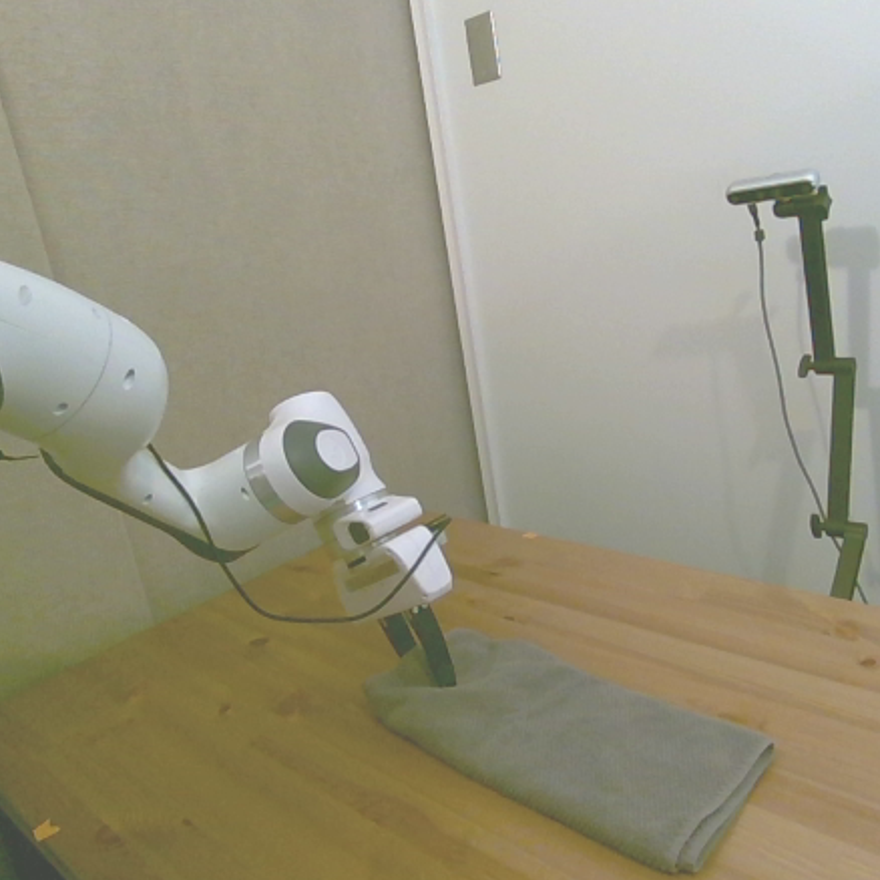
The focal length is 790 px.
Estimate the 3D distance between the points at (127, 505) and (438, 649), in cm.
33.5
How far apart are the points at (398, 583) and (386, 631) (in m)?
0.10
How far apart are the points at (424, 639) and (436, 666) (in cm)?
3.0
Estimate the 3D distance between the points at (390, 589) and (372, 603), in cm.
5.6
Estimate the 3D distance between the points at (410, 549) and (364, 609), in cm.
15.0
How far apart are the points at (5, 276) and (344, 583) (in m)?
0.51
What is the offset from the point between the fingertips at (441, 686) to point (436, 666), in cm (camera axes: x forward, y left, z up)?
-3.4, 0.1, 3.2
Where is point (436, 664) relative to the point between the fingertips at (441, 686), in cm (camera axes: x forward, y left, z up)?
-3.5, 0.1, 3.5
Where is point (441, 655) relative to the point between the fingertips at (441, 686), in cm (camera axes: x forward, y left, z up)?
-3.2, -0.3, 4.2
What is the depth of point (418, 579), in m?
0.78
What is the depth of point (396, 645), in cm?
87.9
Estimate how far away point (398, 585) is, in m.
0.81
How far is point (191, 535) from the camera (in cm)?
76.0
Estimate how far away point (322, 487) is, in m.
0.75
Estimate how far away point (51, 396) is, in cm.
52.4
